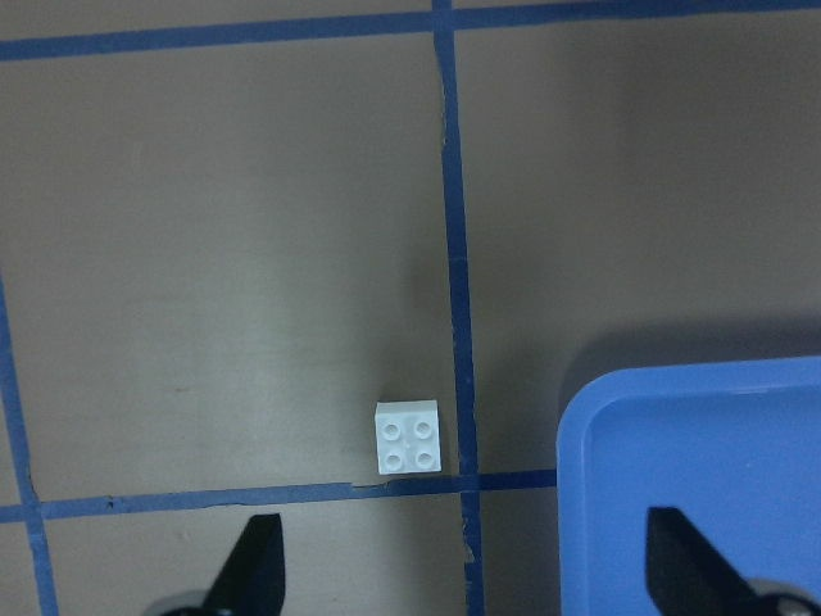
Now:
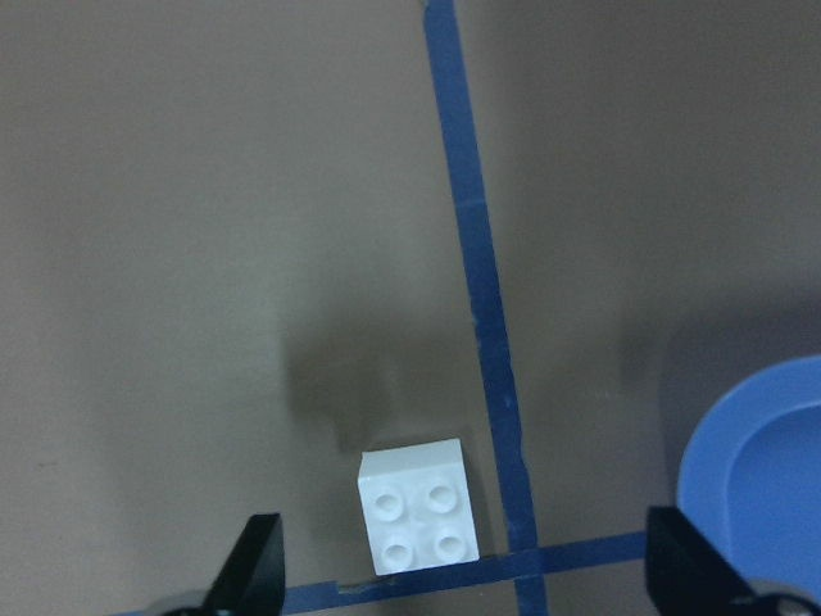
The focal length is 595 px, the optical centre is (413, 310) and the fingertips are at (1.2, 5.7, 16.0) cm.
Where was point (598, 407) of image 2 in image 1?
[522, 388]
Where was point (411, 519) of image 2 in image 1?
[403, 441]
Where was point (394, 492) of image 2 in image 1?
[396, 423]
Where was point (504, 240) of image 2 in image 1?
[475, 283]
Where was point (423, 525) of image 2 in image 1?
[410, 446]
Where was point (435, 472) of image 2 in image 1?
[420, 416]
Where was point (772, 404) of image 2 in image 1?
[613, 392]
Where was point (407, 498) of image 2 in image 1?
[403, 428]
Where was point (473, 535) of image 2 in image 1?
[439, 455]
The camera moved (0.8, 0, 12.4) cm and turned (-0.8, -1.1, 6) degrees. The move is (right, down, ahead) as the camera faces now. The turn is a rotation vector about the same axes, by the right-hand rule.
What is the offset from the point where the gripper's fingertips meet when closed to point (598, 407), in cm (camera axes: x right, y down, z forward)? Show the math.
Same point in image 1: (522, 388)
Lens distortion: small
Without the rotation = (522, 388) rotated by (0.8, 1.1, -6) degrees = (541, 367)
Disparity in x = 541 − 598 = -57 px
Pixels from centre = 541 − 413 = 128 px
Depth = (focal length × move right − pixels from centre × move ahead) / disparity = (595 × 0.8 − 128 × 12.4) / (-57) = (476 − 1587.2) / (-57) = -1111.2 / (-57) = 19.5 cm
Right of the camera = (x − centre x) × depth / focal length = (598 − 413) × 19.5 / 595 = 6.1 cm
Down from the camera = (y − centre y) × depth / focal length = (407 − 310) × 19.5 / 595 = 3.2 cm
Offset = (right, down, depth) − fingertips = (6.1, 3.2, 19.5) − (1.2, 5.7, 16.0) = (4.9, -2.5, 3.5) cm
Between the fingers? no
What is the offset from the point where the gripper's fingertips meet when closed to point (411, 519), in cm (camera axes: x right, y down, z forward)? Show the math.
Same point in image 1: (403, 441)
Lens distortion: small
Without the rotation = (403, 441) rotated by (0.8, 1.1, -6) degrees = (428, 432)
Disparity in y = 432 − 519 = -87 px
Pixels from centre = 432 − 310 = 122 px
Depth = (focal length × move down − pixels from centre × move ahead) / disparity = (595 × 0 − 122 × 12.4) / (-87) = (0 − 1512.8) / (-87) = -1512.8 / (-87) = 17.4 cm
Right of the camera = (x − centre x) × depth / focal length = (411 − 413) × 17.4 / 595 = -0.1 cm
Down from the camera = (y − centre y) × depth / focal length = (519 − 310) × 17.4 / 595 = 6.1 cm
Offset = (right, down, depth) − fingertips = (-0.1, 6.1, 17.4) − (1.2, 5.7, 16.0) = (-1.3, 0.4, 1.4) cm
Between the fingers? maybe
